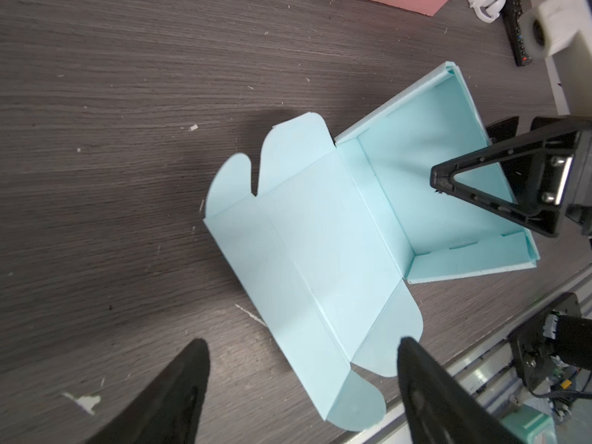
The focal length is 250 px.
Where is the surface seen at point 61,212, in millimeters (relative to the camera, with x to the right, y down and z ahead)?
(-144, -6, 153)

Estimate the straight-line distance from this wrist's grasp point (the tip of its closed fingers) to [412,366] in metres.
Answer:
0.04

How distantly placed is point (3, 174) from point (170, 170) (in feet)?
0.28

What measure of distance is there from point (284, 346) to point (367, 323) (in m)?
0.09

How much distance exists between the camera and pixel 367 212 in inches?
9.71

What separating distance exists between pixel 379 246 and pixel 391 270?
26mm

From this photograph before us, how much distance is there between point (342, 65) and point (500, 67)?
34.8 centimetres

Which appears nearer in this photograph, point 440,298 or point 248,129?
point 248,129

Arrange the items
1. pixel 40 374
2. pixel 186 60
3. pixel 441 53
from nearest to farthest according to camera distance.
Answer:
pixel 40 374 < pixel 186 60 < pixel 441 53

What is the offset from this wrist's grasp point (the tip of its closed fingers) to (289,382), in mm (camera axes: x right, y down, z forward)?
(-6, 72, 105)

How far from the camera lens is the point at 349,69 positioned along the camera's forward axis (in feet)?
0.87

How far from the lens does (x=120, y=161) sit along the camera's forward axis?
0.17 m

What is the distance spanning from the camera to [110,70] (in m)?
0.17

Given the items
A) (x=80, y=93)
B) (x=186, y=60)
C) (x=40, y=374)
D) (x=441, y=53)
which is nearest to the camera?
(x=40, y=374)

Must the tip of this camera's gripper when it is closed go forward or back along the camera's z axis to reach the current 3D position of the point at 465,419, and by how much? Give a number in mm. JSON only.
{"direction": "back", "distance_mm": 37}

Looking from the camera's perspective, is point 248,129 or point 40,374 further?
point 248,129

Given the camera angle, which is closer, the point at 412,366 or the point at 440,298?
the point at 412,366

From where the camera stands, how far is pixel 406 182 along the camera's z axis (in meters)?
0.24

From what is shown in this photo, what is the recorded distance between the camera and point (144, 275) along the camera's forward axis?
16.8 centimetres

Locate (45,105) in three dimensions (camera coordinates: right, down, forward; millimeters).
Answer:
(-158, -69, 155)

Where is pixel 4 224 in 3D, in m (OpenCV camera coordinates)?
(-0.165, 0.001, 0.142)

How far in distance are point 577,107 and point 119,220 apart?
305mm

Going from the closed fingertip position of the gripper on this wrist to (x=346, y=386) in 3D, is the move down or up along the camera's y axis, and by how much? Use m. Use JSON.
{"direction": "down", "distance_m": 0.059}

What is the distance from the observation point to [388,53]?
0.971 feet

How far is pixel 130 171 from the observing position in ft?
0.56

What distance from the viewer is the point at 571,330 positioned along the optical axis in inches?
13.29

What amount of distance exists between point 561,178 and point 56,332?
31.2 centimetres
